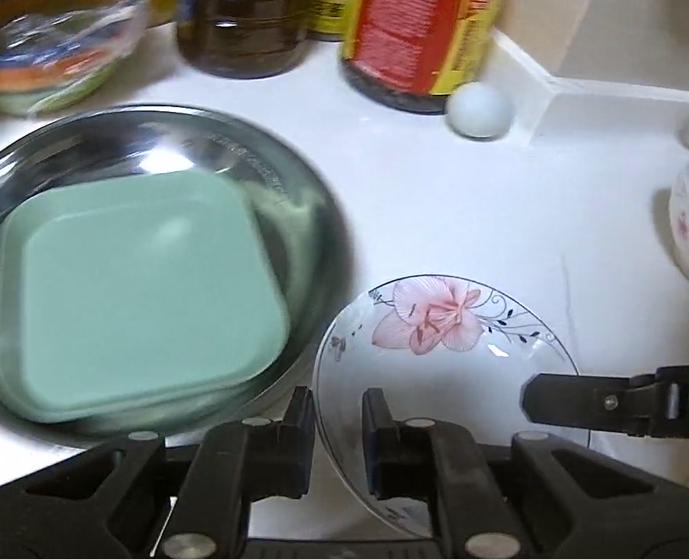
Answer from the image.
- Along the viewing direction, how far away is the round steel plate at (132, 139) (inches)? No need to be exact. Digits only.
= 11
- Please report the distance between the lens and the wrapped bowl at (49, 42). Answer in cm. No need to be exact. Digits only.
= 26
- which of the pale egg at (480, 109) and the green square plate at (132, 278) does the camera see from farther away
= pale egg
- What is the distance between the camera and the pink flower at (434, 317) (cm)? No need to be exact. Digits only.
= 19
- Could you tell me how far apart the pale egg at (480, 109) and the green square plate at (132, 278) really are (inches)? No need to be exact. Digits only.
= 11
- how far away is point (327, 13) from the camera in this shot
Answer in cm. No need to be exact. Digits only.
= 42
